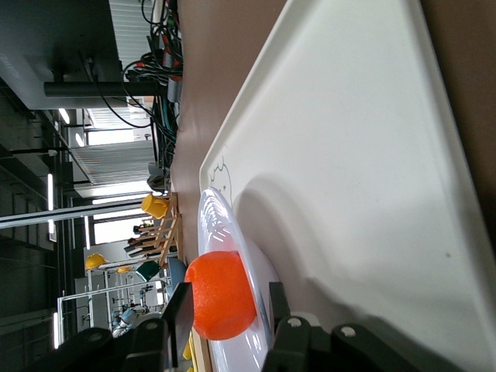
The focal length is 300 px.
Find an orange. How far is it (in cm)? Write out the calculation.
Location: (222, 298)
Endpoints: (211, 251), (228, 337)
Size in the image = √((228 - 211)² + (337 - 251)²) = 88 px
Actual size ≈ 6.8 cm
Depth = focal length × actual size / size in the image = 300 × 6.8 / 88 = 23.2 cm
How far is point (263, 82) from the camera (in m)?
0.197
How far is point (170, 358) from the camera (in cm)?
11.5
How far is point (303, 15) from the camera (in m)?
0.141
